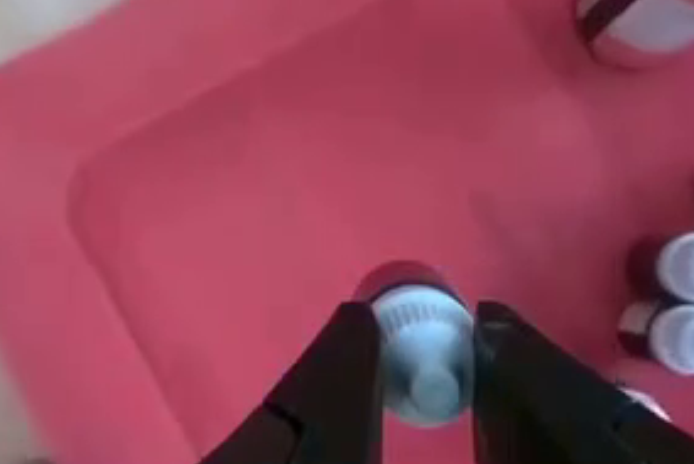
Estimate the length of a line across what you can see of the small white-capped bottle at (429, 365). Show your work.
Actual size ≈ 2.0 cm
Opposite edges: (418, 283), (437, 424)
Size in pixels = √((437 − 418)² + (424 − 283)²) = 142 px
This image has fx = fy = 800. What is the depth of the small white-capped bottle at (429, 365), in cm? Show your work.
Distance from the camera = focal length × actual size ÷ size in pixels = 800 × 2.0 ÷ 142 = 11.3 cm
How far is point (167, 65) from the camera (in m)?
0.243
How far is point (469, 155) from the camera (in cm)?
24.4
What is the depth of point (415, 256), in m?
0.242
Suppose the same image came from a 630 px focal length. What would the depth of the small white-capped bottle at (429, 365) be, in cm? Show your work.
Distance from the camera = focal length × actual size ÷ size in pixels = 630 × 2.0 ÷ 142 = 8.9 cm
